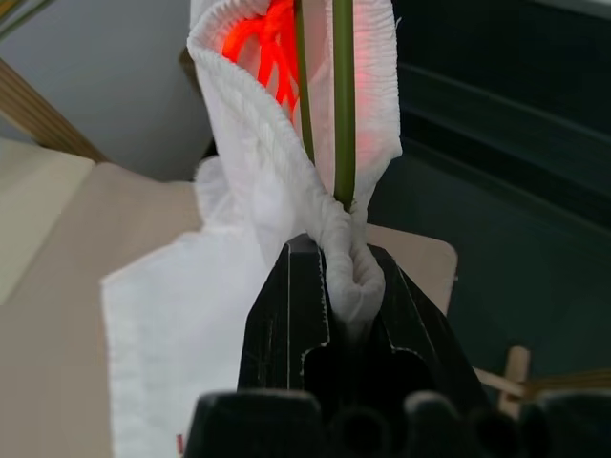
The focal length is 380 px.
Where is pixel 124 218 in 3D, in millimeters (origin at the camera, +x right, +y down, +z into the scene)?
(-189, -10, 399)

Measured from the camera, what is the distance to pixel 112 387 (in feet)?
1.035

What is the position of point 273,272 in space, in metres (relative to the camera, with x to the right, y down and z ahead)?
(-0.006, 0.008, 0.072)

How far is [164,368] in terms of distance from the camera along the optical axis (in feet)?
1.033

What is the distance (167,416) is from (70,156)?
34.5 centimetres

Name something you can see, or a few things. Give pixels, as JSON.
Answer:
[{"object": "thin grey-green wire hanger", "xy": [341, 104]}]

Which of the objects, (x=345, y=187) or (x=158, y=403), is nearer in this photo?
(x=345, y=187)

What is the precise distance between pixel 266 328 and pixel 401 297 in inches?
0.95

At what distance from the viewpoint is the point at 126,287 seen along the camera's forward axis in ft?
1.173

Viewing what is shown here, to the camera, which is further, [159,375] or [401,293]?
[159,375]

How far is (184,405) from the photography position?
0.979 ft

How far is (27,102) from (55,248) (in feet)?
0.657

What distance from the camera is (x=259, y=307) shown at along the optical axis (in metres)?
0.066

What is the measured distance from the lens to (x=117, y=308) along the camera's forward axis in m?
0.349

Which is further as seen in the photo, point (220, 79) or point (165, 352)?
point (165, 352)

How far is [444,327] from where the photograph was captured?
0.064 m

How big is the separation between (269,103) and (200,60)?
3.9 cm

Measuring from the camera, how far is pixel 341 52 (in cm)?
7.8
